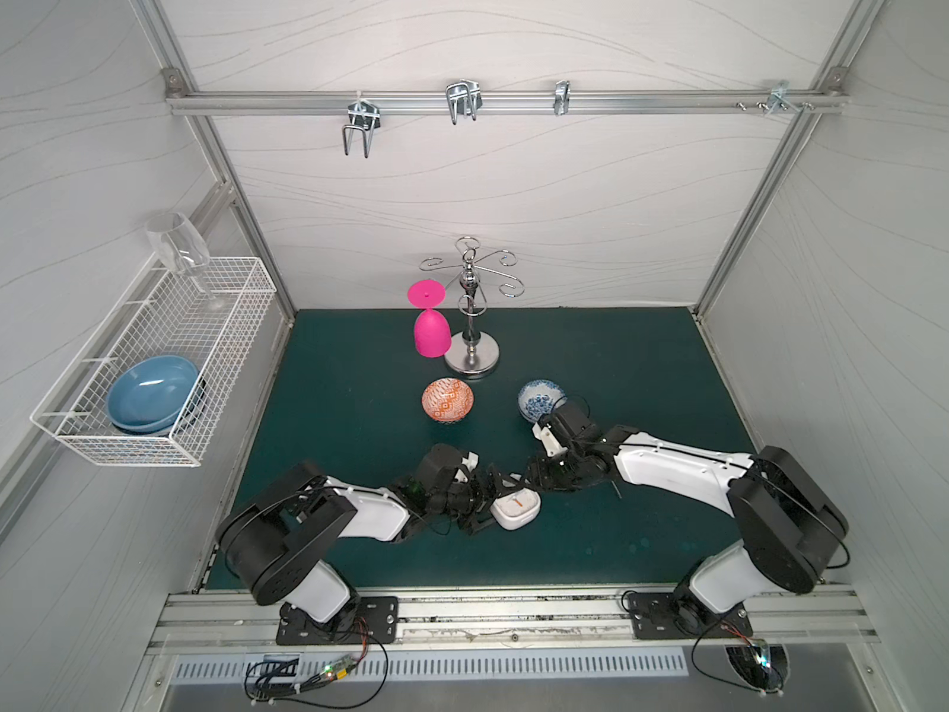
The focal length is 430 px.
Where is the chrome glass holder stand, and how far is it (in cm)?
(473, 353), 111.4 cm
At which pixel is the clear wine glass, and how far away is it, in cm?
(186, 253), 70.8 cm
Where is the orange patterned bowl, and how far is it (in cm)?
(449, 399), 102.3 cm
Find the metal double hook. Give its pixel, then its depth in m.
(365, 115), 0.795 m
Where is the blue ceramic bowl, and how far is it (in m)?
(149, 395), 0.627 m
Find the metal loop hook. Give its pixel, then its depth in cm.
(464, 98), 77.7 cm
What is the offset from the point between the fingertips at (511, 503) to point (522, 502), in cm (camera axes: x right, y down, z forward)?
2.2, 0.0, 0.6
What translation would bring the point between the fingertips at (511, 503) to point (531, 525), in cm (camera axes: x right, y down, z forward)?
3.9, 4.4, 0.2
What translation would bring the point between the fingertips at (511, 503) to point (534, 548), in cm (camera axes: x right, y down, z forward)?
4.3, 8.2, -1.2
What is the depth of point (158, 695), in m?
0.683
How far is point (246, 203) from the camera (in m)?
0.983
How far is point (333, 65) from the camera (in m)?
0.793
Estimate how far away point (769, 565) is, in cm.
46.8
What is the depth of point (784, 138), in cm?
89.7
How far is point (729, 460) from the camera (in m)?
0.514
